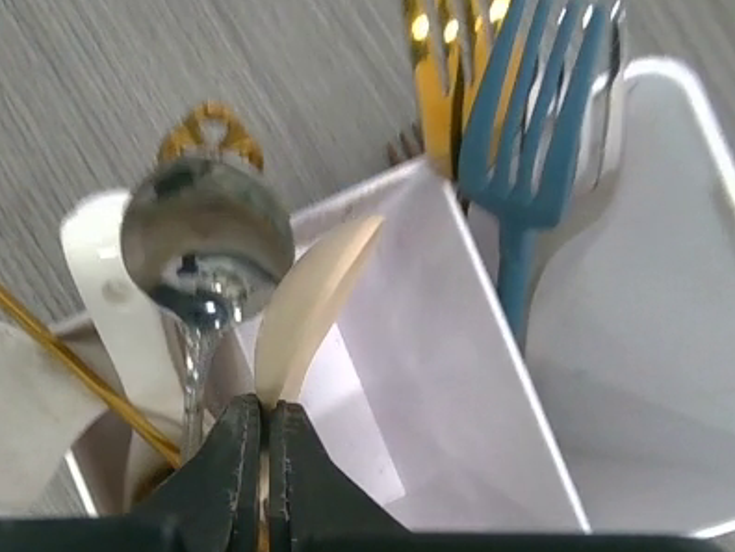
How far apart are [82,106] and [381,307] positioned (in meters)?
0.131

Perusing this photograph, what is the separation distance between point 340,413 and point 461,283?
0.107 meters

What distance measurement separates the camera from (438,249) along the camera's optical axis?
16.9cm

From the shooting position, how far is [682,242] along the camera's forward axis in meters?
0.169

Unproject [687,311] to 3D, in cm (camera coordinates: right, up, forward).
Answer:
(7.2, -0.8, 17.4)

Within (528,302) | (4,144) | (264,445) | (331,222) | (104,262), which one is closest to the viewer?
(264,445)

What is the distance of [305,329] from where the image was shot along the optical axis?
128 millimetres

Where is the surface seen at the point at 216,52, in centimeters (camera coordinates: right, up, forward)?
(-5.6, 8.2, 27.0)

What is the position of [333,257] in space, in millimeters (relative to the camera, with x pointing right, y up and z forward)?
(-6, 3, 131)

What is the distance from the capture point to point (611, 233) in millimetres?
186

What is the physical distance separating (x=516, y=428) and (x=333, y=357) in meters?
0.103

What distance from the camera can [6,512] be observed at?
0.402 ft

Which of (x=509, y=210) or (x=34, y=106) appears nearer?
(x=509, y=210)

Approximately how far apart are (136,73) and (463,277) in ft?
0.520

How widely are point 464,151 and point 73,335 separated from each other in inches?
3.91

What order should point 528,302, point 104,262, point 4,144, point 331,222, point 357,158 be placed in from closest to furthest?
point 104,262
point 331,222
point 528,302
point 4,144
point 357,158

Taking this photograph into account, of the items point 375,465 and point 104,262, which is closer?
point 104,262

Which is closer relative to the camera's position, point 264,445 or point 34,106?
point 264,445

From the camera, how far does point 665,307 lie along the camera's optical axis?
0.590 ft

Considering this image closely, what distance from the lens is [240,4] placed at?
0.276 metres

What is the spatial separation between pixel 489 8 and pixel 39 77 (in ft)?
0.575

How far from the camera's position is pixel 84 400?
169 mm

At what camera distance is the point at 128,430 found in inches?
7.37
